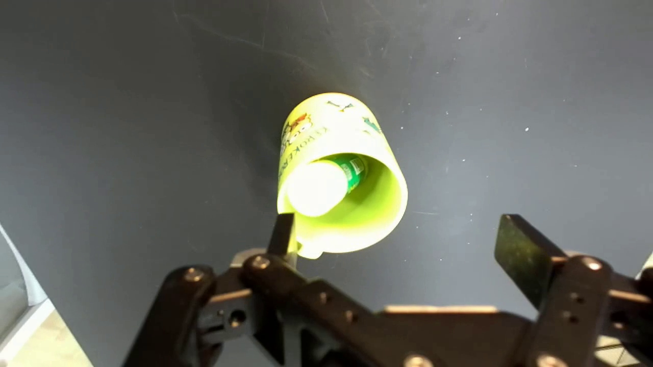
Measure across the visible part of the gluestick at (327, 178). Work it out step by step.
Real size ~ 3.0 cm
Opposite edges: (321, 159), (336, 205)
Size in pixels = sqrt((336 - 321)**2 + (205 - 159)**2) = 48 px
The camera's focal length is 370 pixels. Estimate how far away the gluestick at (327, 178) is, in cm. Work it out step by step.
Depth = focal length * real size / size in pixels = 370 * 3.0 / 48 = 23.1 cm
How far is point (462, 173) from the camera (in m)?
0.357
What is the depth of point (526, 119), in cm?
32.9
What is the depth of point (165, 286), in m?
0.103
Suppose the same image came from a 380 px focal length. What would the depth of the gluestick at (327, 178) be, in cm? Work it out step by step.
Depth = focal length * real size / size in pixels = 380 * 3.0 / 48 = 23.8 cm
